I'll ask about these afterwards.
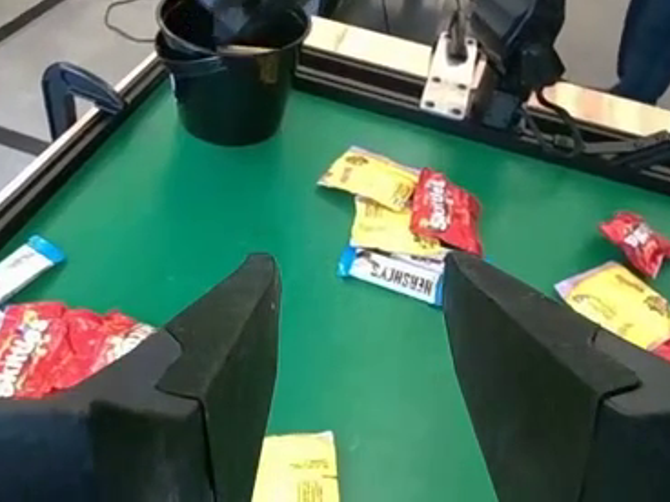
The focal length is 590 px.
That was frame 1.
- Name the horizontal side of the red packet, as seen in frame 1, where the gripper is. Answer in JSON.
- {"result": "left"}
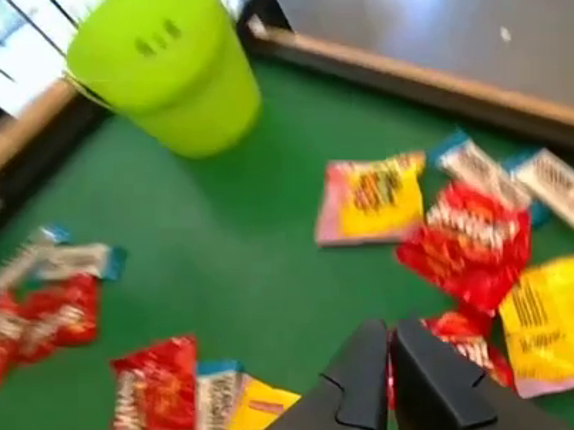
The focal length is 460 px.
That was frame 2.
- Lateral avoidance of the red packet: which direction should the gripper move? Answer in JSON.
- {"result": "left"}
